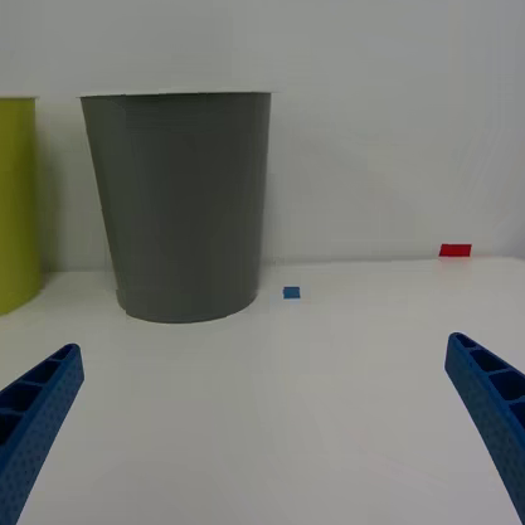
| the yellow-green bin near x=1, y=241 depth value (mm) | 515 |
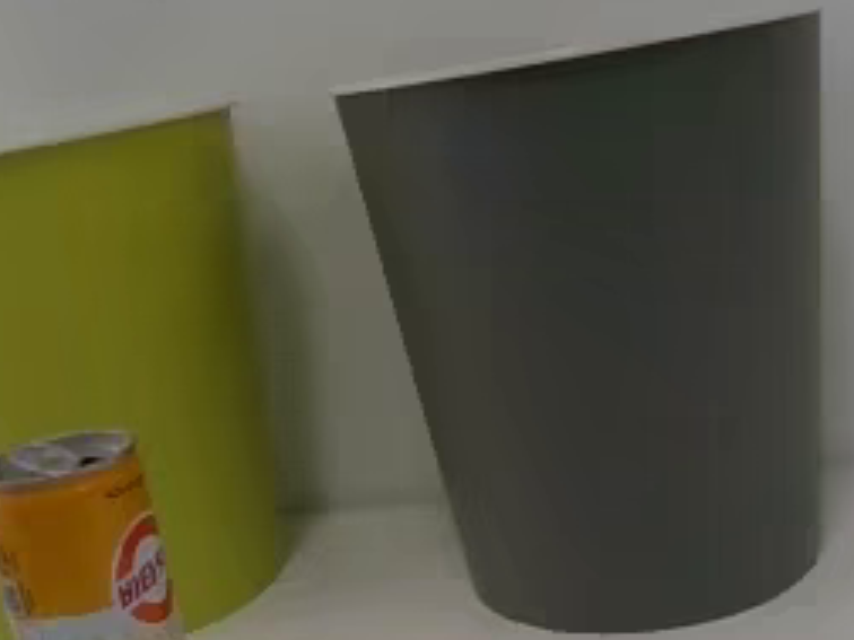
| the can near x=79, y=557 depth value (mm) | 408 |
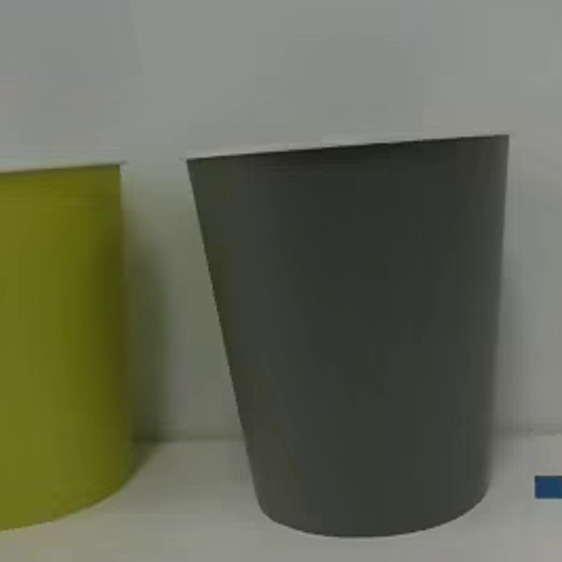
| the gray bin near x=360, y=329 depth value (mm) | 452 |
